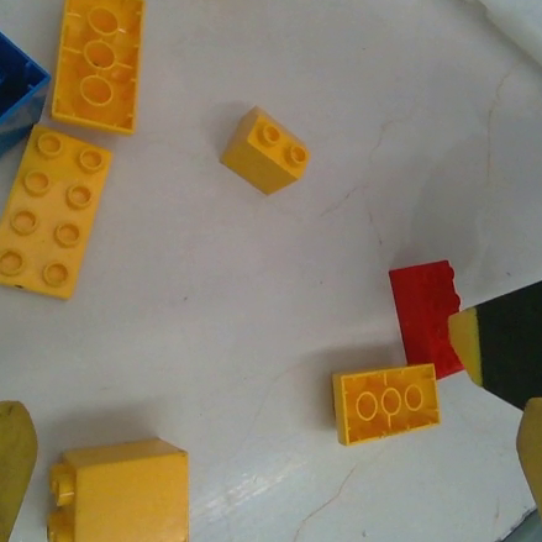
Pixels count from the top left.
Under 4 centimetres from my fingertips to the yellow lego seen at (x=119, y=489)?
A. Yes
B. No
B. No

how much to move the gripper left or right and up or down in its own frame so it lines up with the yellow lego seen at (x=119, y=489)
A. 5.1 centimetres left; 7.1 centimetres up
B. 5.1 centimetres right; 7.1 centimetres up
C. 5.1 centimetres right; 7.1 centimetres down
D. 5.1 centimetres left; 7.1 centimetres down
D. 5.1 centimetres left; 7.1 centimetres down

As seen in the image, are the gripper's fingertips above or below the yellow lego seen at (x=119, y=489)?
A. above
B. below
A. above

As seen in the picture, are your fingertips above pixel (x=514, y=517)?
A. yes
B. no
A. yes

